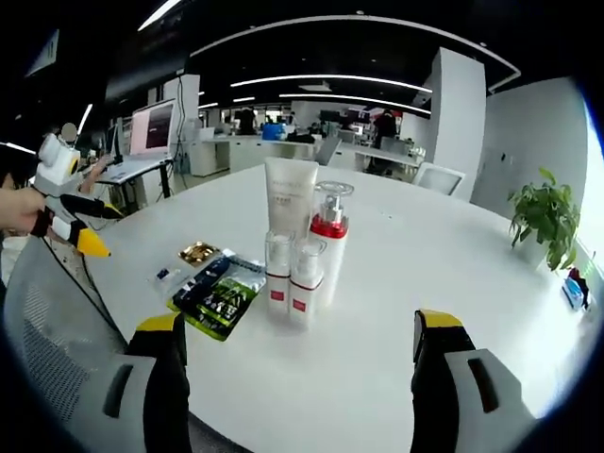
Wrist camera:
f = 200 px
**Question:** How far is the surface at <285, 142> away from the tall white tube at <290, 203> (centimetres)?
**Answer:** around 256.6 centimetres

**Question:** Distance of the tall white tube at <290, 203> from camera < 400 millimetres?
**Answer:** yes

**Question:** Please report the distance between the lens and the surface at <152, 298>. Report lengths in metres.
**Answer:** around 0.236 metres

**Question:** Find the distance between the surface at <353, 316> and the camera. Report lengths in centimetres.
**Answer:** around 24.8 centimetres

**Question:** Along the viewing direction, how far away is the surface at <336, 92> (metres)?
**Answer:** around 4.727 metres

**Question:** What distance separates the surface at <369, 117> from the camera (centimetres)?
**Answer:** around 432.7 centimetres

